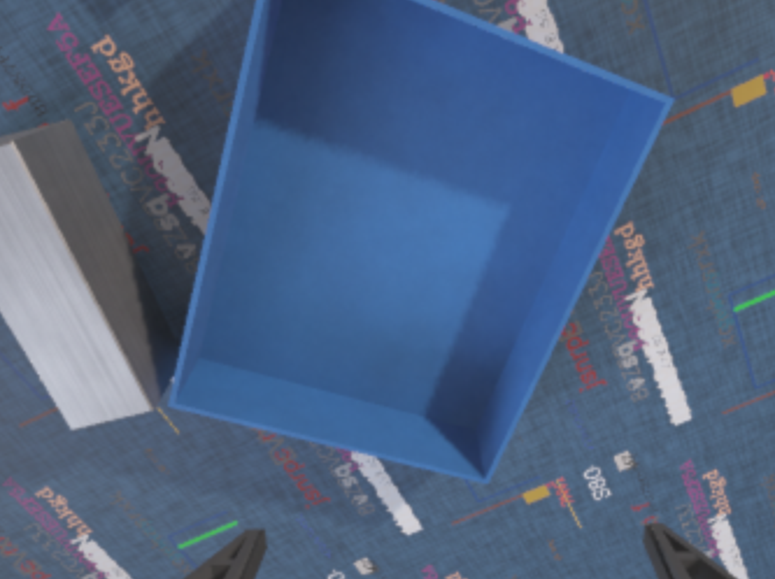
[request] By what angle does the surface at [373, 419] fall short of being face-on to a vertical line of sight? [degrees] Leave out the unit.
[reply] 90
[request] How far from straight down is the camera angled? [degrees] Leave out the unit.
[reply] 23
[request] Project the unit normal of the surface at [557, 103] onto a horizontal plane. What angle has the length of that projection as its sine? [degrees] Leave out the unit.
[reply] 0
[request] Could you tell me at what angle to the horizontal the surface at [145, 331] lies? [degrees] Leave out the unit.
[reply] 90
